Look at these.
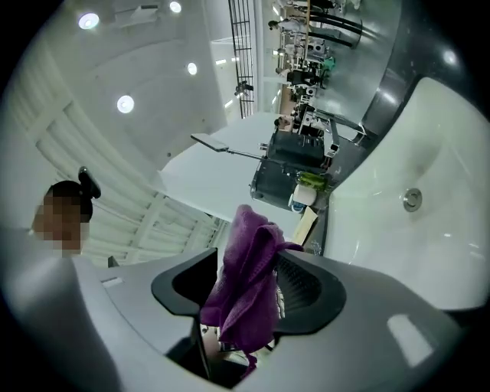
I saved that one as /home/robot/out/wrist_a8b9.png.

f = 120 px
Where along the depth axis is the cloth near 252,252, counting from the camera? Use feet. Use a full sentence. In camera coordinates, the cloth near 252,252 has a depth of 0.3 ft.
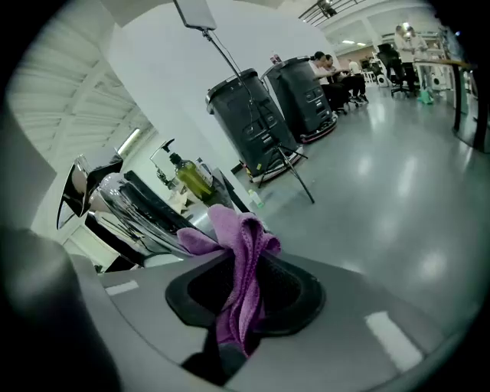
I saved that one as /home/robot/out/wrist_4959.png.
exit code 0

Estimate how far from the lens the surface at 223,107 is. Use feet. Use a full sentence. The photo places the surface at 223,107 at a depth of 2.8 ft.
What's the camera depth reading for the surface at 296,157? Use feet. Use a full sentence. Looking through the camera, the surface at 296,157 is about 3.7 ft away.
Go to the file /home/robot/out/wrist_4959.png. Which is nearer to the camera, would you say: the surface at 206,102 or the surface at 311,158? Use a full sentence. Between the surface at 206,102 and the surface at 311,158, the one more in the foreground is the surface at 206,102.
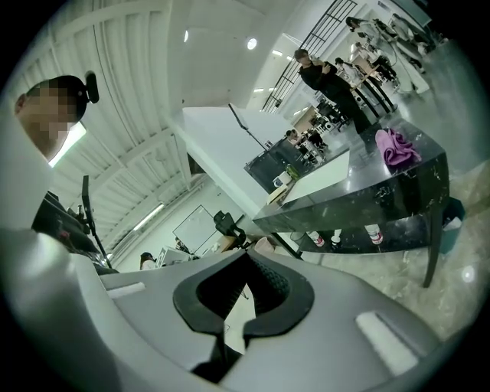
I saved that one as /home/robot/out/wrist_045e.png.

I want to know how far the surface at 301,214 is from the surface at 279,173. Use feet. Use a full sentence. Measured in 3D, the distance from the surface at 301,214 to the surface at 279,173 is 4.7 ft.
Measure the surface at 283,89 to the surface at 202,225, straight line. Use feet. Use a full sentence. Between the surface at 283,89 and the surface at 202,225, the distance is 21.9 ft.
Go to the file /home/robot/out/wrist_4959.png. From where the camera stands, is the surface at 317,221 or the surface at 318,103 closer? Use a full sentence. Of the two, the surface at 317,221 and the surface at 318,103, the one nearest the camera is the surface at 317,221.
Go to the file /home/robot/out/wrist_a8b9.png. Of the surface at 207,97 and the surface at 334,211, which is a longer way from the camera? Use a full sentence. Of the surface at 207,97 and the surface at 334,211, the one sitting further away is the surface at 207,97.
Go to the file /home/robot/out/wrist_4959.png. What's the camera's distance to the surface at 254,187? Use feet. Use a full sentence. Measured from the camera, the surface at 254,187 is 4.1 ft away.
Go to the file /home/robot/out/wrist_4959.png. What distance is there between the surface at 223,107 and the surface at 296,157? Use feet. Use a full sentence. Between the surface at 223,107 and the surface at 296,157, the distance is 2.8 ft.
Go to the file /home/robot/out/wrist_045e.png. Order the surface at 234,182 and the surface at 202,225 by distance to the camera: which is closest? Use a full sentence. Of the two, the surface at 234,182 and the surface at 202,225, the one nearest the camera is the surface at 234,182.
